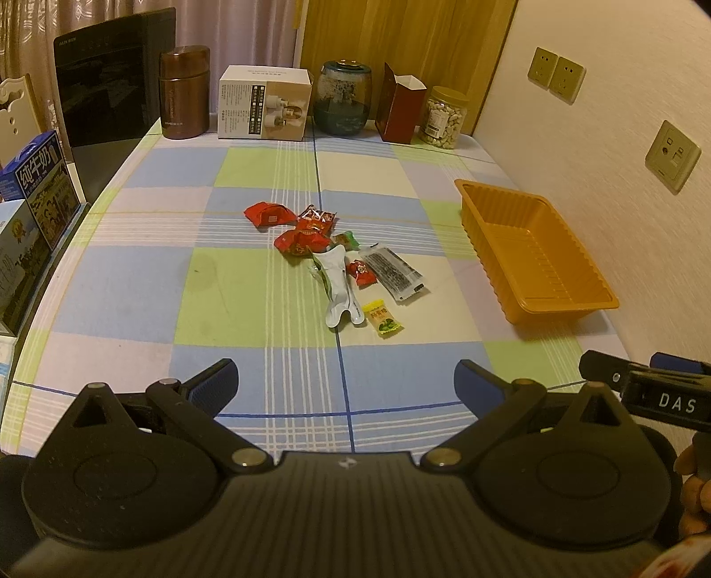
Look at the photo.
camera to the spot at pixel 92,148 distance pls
~29.3 in
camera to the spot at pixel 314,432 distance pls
~11.2 in
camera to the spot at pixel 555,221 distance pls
~20.1 in
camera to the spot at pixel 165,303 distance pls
~13.6 in
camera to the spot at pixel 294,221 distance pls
~18.5 in
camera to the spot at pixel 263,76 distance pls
~22.4 in
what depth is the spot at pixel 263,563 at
~1.4 in
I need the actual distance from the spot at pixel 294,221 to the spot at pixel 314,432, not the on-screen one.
~11.6 in
